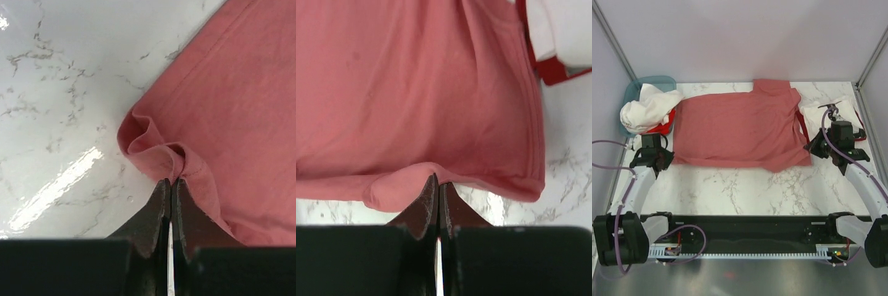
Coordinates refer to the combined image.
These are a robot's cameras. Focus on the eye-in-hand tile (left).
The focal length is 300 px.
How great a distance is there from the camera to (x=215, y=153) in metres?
0.243

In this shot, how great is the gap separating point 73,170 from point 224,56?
13.5 cm

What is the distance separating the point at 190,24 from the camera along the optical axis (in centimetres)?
20.4

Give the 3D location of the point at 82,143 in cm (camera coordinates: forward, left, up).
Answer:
(20.4, 4.2, 0.3)

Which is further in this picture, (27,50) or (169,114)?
(169,114)

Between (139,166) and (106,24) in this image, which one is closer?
(106,24)

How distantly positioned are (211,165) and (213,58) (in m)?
0.084

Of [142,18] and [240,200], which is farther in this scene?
[240,200]

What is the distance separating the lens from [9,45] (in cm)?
17.3

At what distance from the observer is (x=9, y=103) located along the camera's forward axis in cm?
18.2

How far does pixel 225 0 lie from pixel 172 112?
0.284 feet

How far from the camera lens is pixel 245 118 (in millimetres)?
243

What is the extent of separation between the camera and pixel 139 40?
0.642 ft

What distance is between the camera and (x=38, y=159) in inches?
7.76

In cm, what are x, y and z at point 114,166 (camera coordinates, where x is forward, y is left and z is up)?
(21.6, 2.3, -1.3)

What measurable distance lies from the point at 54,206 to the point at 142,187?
6.3 cm

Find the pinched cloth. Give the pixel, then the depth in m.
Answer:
(163,160), 0.182 m

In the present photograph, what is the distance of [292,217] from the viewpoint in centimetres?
29.9
